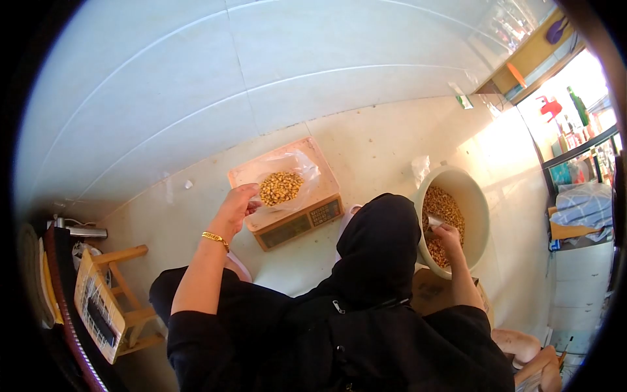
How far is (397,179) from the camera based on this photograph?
2.794ft

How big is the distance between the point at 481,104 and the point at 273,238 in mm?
1674

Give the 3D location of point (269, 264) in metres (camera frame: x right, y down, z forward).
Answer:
(-0.189, 0.236, 0.713)

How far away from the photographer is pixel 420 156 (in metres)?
0.876

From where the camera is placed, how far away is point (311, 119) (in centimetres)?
84.4

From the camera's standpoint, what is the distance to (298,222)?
0.701 meters

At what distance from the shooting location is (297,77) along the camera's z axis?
0.572m

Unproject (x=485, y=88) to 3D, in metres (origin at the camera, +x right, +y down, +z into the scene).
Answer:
(1.454, -0.989, 1.106)

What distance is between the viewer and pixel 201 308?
9.43 inches

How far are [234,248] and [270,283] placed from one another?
18.7 centimetres

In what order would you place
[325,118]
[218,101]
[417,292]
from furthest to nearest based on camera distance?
[325,118] → [417,292] → [218,101]

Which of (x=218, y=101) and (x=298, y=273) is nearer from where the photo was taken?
(x=218, y=101)

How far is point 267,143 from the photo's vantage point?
0.810 m

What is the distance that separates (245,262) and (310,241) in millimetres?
261

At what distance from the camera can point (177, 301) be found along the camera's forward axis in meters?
0.225

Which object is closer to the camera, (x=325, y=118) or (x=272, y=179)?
(x=272, y=179)

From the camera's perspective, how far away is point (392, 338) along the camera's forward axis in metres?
0.240

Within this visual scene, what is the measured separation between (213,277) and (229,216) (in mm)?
112

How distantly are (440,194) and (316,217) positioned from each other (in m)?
0.464

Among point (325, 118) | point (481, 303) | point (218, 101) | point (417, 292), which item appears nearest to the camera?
point (481, 303)

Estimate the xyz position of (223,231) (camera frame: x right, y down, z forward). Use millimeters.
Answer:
(-169, 53, 326)

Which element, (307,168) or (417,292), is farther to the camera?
(417,292)

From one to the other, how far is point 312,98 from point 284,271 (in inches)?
26.65
